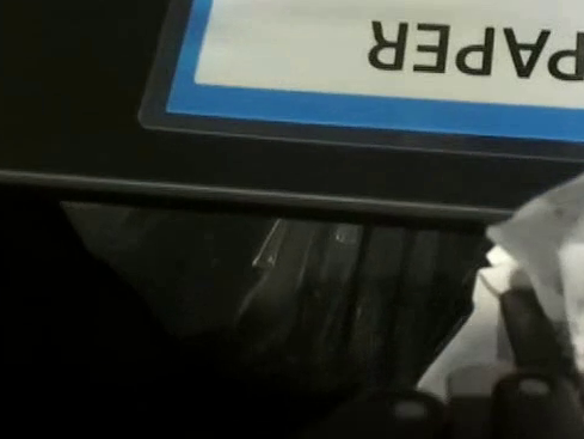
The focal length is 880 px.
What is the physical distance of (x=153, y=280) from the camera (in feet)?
1.440

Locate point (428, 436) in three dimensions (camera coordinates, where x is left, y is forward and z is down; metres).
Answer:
(-0.018, 0.112, 0.028)

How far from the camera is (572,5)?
0.268 m

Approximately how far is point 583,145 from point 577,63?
28 mm

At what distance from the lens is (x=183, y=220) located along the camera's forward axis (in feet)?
1.397

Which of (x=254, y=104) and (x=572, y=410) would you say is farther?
(x=254, y=104)

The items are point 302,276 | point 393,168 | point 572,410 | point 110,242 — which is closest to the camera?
point 572,410

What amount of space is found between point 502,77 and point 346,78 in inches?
1.89

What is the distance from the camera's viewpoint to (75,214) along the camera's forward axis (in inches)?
14.68

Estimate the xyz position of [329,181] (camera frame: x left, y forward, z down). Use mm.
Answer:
(-11, 261, -11)

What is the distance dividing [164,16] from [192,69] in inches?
0.93

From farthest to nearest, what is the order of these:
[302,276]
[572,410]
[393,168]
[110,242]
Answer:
[302,276] → [110,242] → [393,168] → [572,410]

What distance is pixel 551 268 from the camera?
0.498 ft

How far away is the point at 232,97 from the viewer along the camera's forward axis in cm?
27.7

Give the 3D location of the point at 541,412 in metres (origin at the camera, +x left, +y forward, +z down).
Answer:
(-0.033, 0.111, 0.025)

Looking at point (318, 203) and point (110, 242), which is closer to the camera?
point (318, 203)

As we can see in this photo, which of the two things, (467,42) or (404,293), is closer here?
(467,42)

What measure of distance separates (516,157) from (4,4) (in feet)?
0.582

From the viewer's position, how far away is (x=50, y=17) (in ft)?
0.989

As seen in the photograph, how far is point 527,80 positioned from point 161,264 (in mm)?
227

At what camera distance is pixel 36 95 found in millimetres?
291

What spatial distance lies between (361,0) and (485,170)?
0.236 ft

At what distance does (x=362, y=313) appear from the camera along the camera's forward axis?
0.632m
